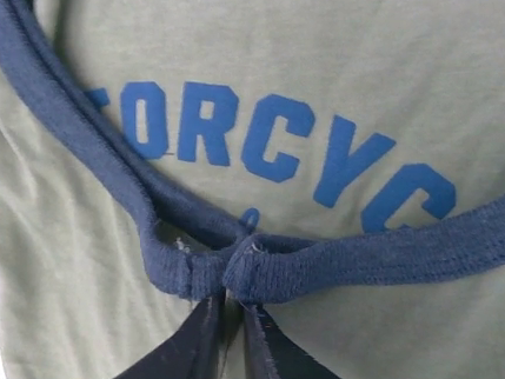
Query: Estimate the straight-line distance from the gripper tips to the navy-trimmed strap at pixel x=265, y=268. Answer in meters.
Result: About 0.020 m
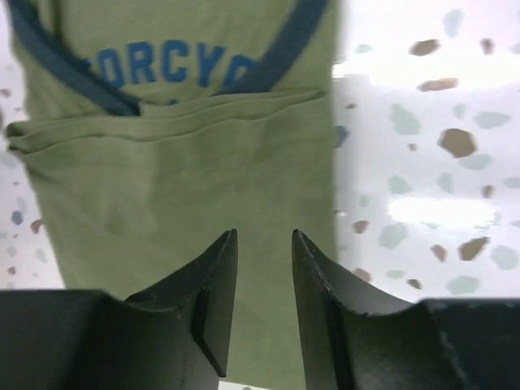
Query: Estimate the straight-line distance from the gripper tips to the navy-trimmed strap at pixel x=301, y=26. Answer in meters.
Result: About 0.129 m
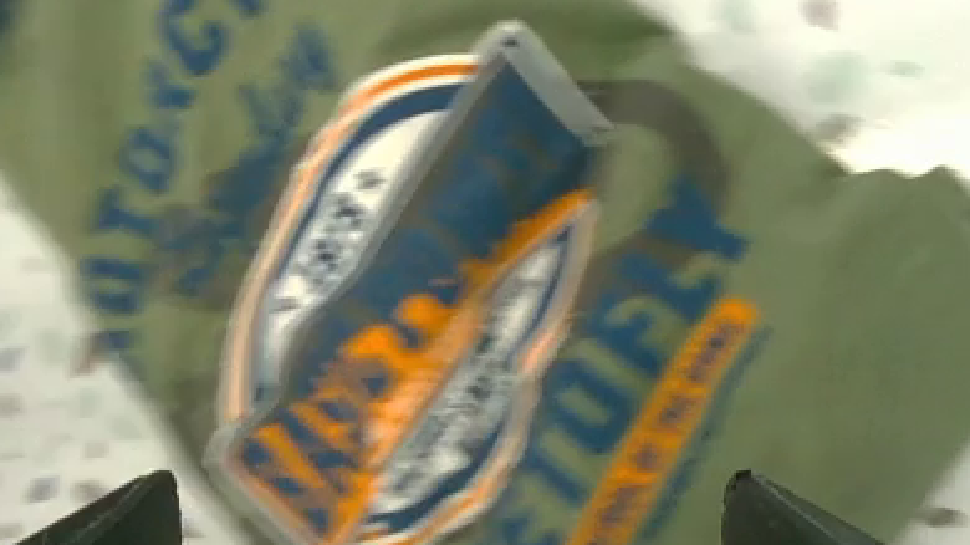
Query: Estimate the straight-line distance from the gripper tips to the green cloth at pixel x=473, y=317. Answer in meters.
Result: About 0.143 m
